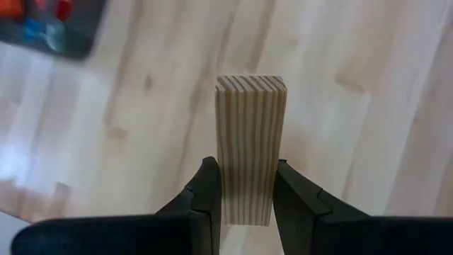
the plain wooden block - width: 0.024 metres
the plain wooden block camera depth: 0.077 metres
